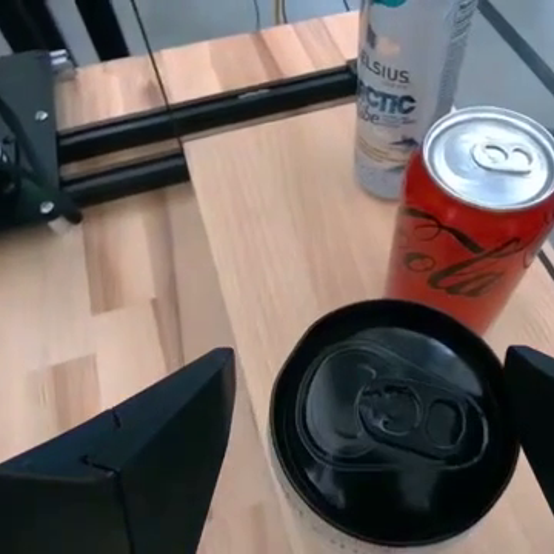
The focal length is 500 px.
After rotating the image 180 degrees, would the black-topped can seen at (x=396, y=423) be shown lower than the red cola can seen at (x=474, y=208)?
no
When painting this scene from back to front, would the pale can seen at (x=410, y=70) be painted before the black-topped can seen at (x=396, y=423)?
yes
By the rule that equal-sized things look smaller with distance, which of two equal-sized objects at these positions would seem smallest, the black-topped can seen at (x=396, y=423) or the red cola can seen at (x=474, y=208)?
the red cola can
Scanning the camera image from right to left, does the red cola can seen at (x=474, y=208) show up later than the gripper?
no
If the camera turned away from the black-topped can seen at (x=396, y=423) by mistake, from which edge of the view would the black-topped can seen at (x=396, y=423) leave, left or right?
right
